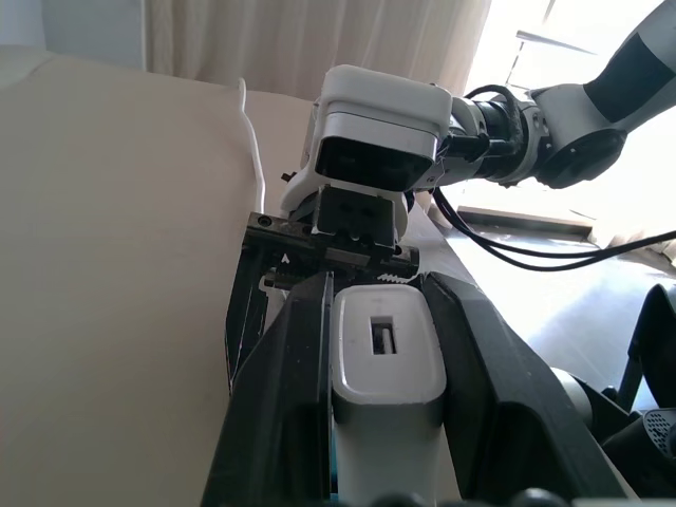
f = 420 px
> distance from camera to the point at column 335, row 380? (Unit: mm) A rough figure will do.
75 mm
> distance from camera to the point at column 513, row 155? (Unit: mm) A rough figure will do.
305 mm
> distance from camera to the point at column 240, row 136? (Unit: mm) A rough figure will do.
463 mm
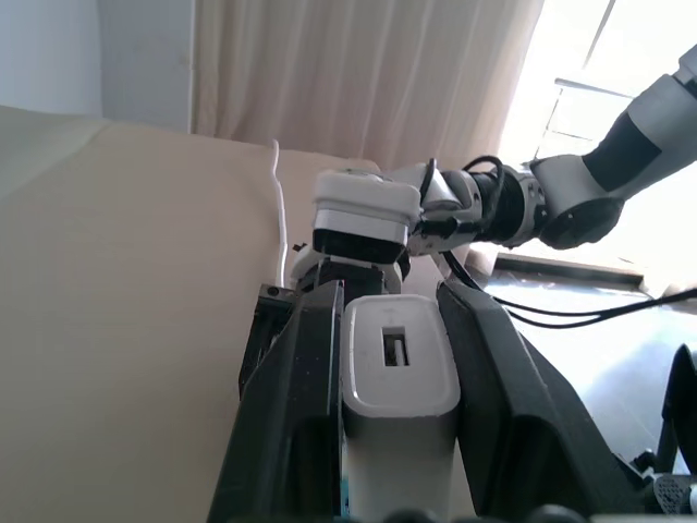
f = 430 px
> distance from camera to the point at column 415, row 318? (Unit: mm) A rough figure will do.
90 mm
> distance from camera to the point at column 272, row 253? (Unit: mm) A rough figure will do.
402 mm
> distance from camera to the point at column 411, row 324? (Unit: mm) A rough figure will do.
88 mm
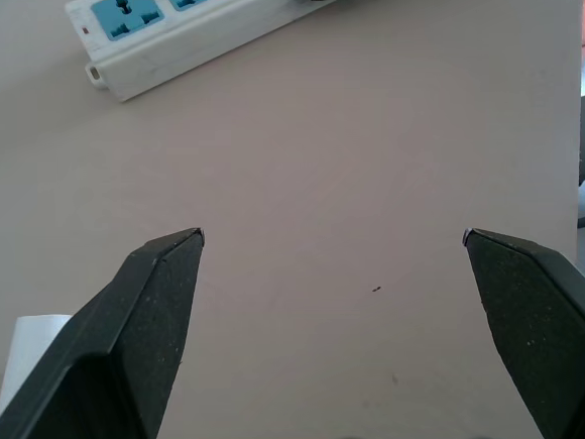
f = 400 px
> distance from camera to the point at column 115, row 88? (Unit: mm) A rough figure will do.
240 mm
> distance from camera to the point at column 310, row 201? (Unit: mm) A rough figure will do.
220 mm
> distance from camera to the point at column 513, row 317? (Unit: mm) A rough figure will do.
81 mm
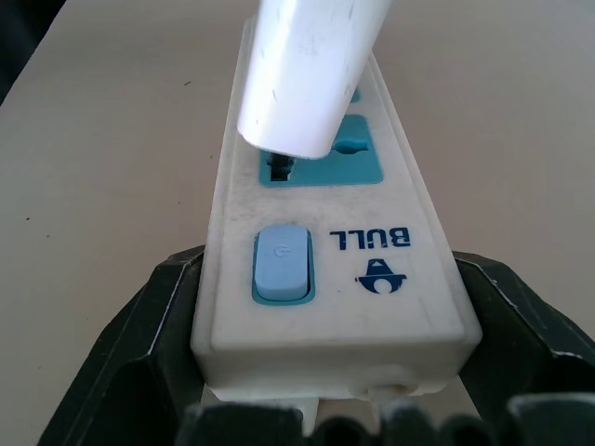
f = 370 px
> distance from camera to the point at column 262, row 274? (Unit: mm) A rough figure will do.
75 mm
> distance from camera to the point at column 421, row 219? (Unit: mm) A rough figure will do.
87 mm
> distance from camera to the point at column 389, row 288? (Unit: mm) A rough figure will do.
75 mm
